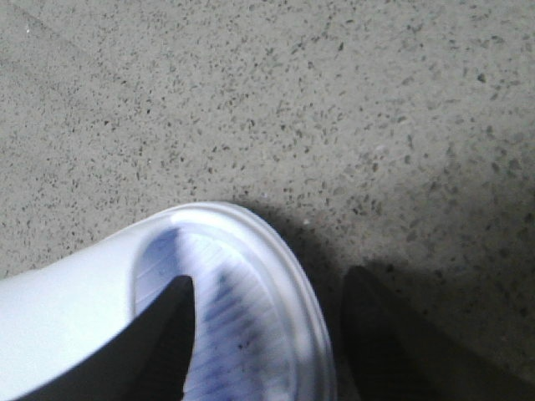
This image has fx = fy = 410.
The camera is 12.8 cm above the counter.
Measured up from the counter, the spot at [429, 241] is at 0.0 cm.
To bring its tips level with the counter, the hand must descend 2.2 cm.
